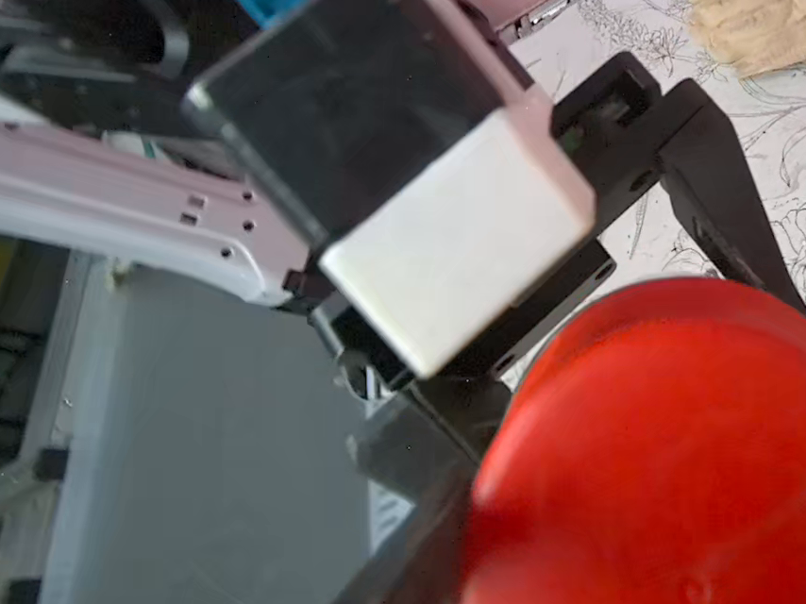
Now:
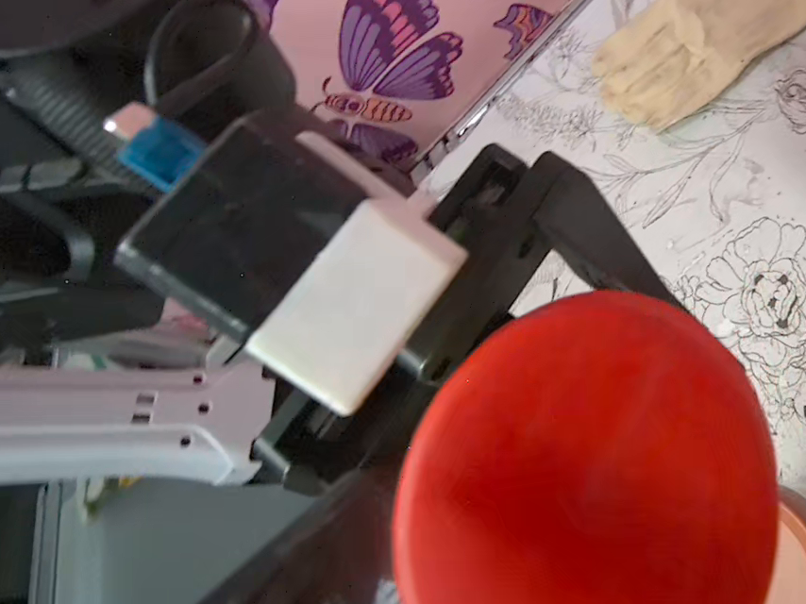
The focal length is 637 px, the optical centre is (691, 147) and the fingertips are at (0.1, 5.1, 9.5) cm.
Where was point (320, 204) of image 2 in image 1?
[443, 100]
